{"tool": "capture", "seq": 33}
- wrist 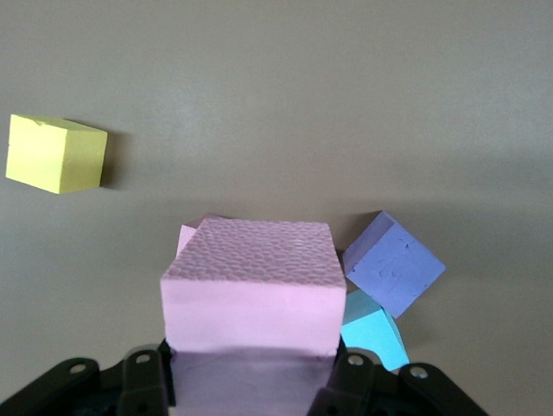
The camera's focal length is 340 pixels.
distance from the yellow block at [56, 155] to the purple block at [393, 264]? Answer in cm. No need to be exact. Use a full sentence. The straight-line distance between the yellow block at [56, 155] and the purple block at [393, 264] is 32 centimetres.
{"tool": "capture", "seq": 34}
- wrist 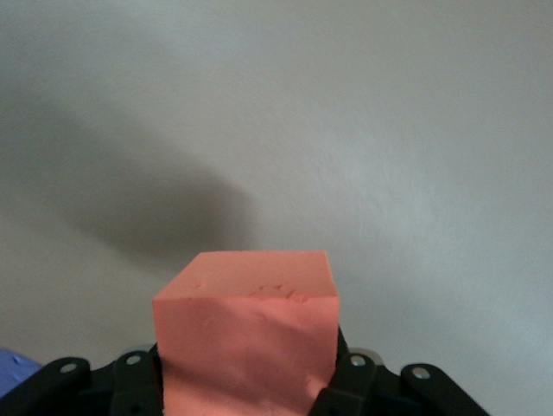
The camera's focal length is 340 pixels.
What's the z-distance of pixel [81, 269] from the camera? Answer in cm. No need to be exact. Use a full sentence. The camera sees pixel [81, 269] at a depth of 24 centimetres.
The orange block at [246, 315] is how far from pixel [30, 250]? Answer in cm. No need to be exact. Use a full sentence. The direct distance between pixel [30, 250] and the orange block at [246, 315] works out to 20 centimetres.
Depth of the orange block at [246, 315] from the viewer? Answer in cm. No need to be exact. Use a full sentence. The distance from the camera to the orange block at [246, 315] is 11 centimetres.
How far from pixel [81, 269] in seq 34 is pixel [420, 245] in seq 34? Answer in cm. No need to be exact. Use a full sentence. Pixel [420, 245] in seq 34 and pixel [81, 269] in seq 34 sit about 25 centimetres from each other.
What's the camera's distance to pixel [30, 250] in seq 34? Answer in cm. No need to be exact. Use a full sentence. The depth at pixel [30, 250] in seq 34 is 23 centimetres.
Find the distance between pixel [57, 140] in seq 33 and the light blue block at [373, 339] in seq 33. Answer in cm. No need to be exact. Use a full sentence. The estimated distance from the light blue block at [373, 339] in seq 33 to pixel [57, 140] in seq 33 is 34 centimetres.
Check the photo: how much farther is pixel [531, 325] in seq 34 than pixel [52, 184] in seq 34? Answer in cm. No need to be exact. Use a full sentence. Behind pixel [52, 184] in seq 34, at a greater camera distance, sits pixel [531, 325] in seq 34, by 7 centimetres.
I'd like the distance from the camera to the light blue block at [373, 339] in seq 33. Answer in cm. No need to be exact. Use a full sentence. The photo places the light blue block at [373, 339] in seq 33 at a depth of 30 centimetres.
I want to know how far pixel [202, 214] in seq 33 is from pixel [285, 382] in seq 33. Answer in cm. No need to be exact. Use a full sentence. The real-world distance between pixel [202, 214] in seq 33 and pixel [285, 382] in seq 33 is approximately 27 centimetres.
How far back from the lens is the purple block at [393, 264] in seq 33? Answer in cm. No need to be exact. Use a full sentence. The purple block at [393, 264] in seq 33 lies at roughly 28 centimetres from the camera.
